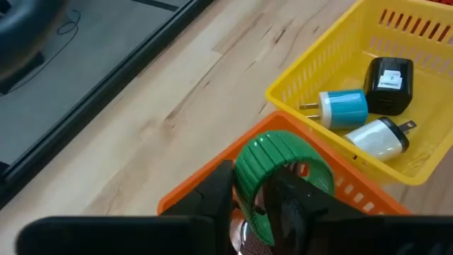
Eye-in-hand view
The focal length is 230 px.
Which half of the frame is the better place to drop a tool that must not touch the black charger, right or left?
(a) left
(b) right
(a)
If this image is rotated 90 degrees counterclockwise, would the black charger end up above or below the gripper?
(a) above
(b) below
(a)
